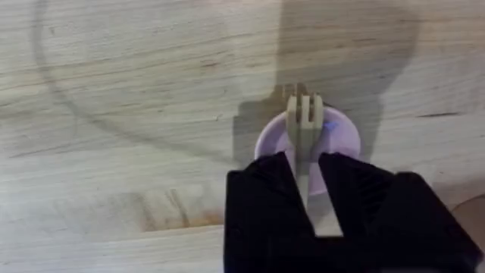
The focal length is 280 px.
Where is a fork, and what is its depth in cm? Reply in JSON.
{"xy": [305, 103], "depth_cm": 18.6}
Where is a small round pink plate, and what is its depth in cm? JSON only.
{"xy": [339, 140], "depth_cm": 20.8}
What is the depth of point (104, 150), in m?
0.216
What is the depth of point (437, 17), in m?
0.176
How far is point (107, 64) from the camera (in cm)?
18.6
